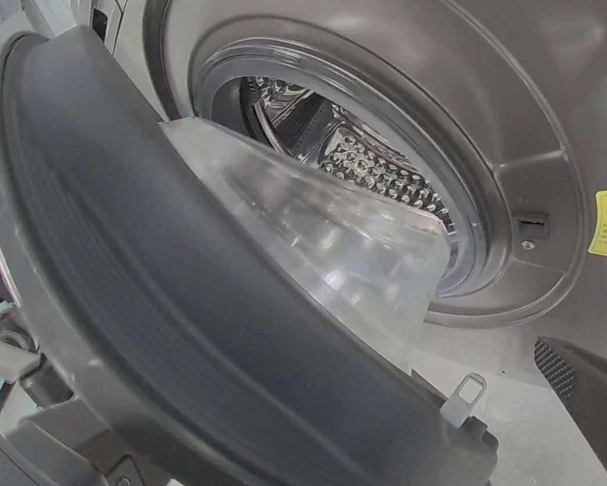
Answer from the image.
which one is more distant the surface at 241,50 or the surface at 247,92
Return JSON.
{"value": "surface at 247,92"}

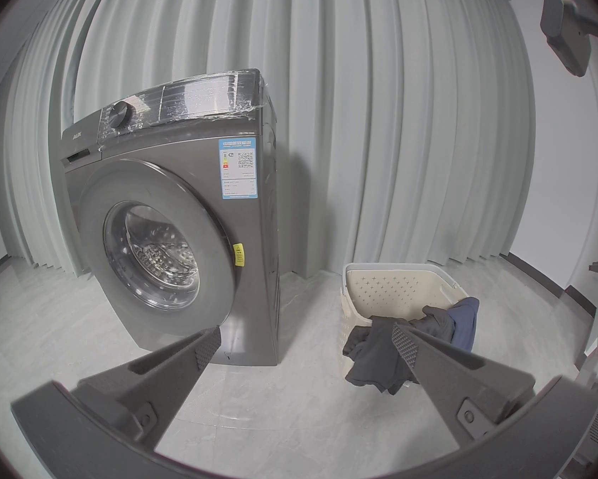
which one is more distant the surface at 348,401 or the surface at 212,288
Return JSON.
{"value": "surface at 348,401"}

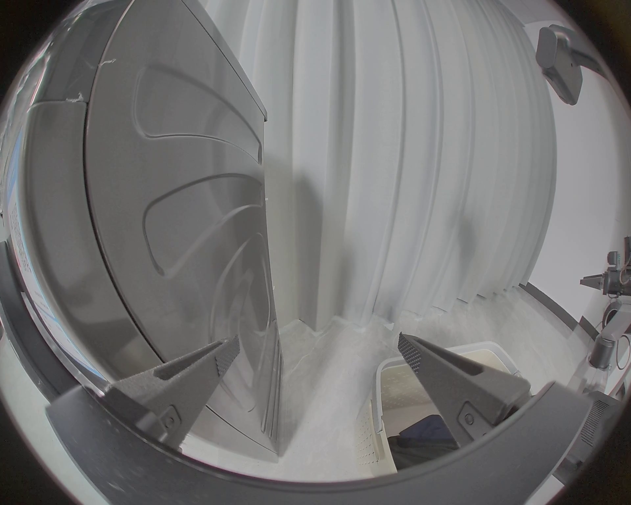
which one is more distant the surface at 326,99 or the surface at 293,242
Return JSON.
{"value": "surface at 293,242"}

